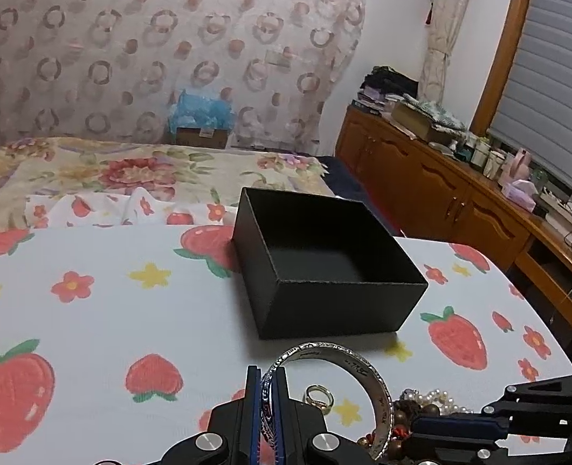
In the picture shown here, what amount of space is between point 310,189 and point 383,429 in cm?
117.6

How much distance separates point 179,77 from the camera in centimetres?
177.8

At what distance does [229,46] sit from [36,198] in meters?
1.510

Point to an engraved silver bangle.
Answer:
[378,386]

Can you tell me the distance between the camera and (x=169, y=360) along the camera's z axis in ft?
0.628

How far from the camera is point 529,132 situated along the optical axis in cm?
146.7

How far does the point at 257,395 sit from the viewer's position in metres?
0.094

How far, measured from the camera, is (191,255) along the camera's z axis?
0.937 ft

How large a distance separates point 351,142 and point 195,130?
1.062m

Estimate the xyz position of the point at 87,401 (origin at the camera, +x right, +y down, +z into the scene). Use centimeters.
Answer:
(-11.6, 9.3, 14.8)

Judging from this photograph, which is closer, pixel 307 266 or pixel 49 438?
pixel 49 438

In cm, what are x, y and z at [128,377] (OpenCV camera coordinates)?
(-9.7, 8.5, 17.2)

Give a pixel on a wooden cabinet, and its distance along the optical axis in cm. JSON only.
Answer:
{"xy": [429, 181], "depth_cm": 161.6}

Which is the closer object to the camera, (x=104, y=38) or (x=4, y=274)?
(x=4, y=274)

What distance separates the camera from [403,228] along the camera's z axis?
5.820 feet

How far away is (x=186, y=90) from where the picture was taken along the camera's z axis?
1.842m

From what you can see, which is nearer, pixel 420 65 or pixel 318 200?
pixel 318 200

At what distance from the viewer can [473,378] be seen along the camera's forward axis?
246 millimetres

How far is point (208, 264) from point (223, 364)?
0.340 ft
